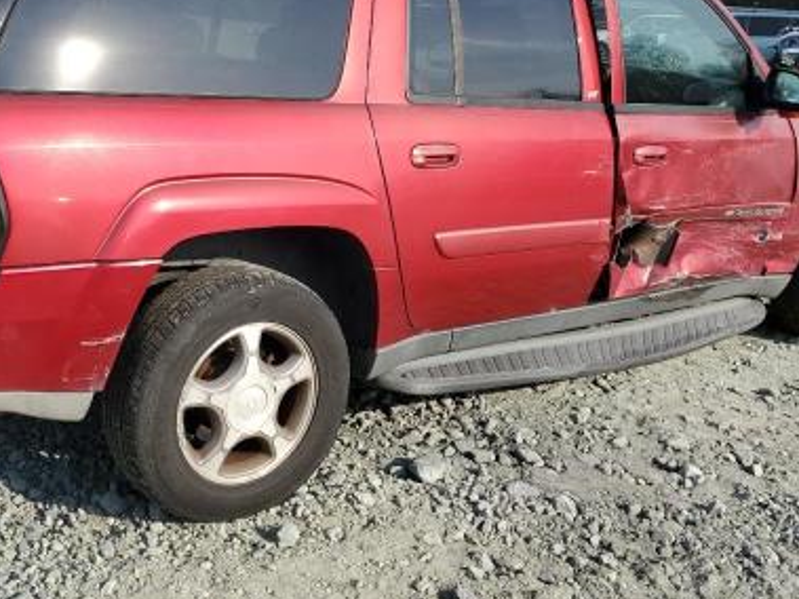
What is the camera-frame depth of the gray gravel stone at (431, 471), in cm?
354.5
